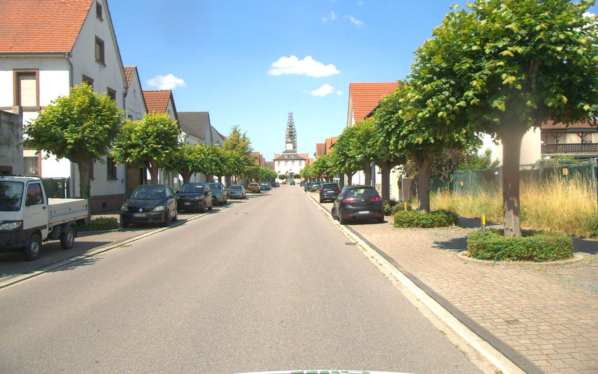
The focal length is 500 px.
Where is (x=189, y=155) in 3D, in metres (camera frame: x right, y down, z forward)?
(-7.70, -1.84, 33.97)

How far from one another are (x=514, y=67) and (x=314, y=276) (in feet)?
15.8

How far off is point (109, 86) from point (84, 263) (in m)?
20.5

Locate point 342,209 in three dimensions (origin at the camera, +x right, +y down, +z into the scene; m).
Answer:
(1.49, 0.96, 19.60)

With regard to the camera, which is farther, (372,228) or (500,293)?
(372,228)

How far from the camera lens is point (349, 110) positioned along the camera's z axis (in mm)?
62687

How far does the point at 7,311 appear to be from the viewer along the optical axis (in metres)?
6.53

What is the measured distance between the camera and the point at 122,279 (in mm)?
8380

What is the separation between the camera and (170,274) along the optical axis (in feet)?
28.9

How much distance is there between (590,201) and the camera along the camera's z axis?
1310 cm

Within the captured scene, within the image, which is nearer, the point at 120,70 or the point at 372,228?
the point at 372,228

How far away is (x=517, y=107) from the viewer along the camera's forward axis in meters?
9.19

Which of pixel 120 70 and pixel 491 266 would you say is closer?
pixel 491 266

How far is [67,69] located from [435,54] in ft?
64.6

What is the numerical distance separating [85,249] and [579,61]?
1159 cm

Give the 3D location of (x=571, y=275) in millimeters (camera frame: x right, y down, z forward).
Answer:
(4229, 1385, 7953)

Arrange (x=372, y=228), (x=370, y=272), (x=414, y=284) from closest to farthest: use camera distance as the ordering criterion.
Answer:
1. (x=414, y=284)
2. (x=370, y=272)
3. (x=372, y=228)

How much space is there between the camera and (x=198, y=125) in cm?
5882

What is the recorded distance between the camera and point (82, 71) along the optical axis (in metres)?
25.1

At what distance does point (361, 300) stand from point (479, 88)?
14.9 feet

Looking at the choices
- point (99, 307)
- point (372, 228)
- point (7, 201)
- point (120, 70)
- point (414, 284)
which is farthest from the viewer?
point (120, 70)

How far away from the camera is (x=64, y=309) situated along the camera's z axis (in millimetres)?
6438

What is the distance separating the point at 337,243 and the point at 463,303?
6.85 m
